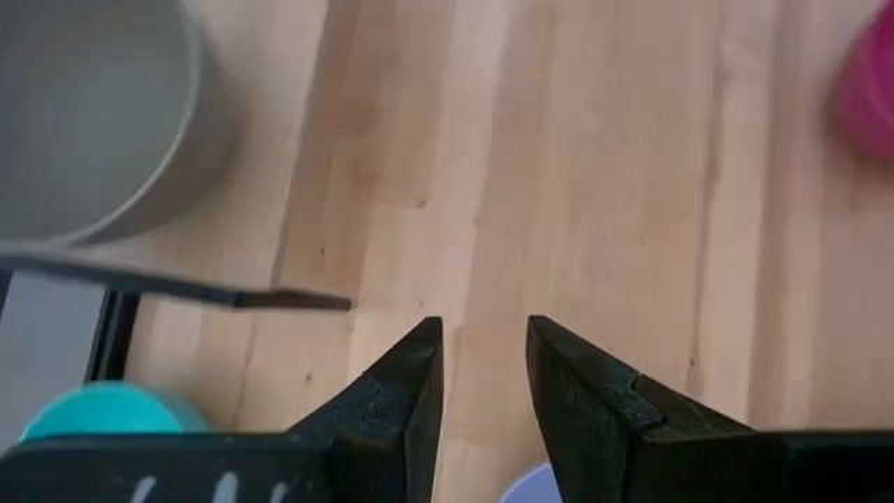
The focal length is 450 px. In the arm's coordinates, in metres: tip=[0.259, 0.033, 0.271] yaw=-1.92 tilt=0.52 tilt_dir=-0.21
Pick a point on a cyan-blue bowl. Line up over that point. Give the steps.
Cyan-blue bowl: at (109, 407)
Where the gripper would land: (490, 332)
Offset right in the image ~ -0.303 m
Offset up in the image ~ -0.059 m
Image right, in the arm's axes = (cos(yaw), sin(yaw)) = (cos(-1.92), sin(-1.92)) = (-0.342, -0.940)
Image up, in the arm's axes = (-sin(yaw), cos(yaw)) = (0.940, -0.342)
Move = offset right * image right + offset up * image up = -0.303 * (-0.342, -0.940) + (-0.059) * (0.940, -0.342) = (0.048, 0.305) m
New position = tip + move = (0.259, 0.033) + (0.048, 0.305) = (0.307, 0.338) m
Length of the move = sqrt(0.048**2 + 0.305**2) = 0.309 m
Lined up before moving (within 0.02 m)? 0.309 >= 0.02, so no
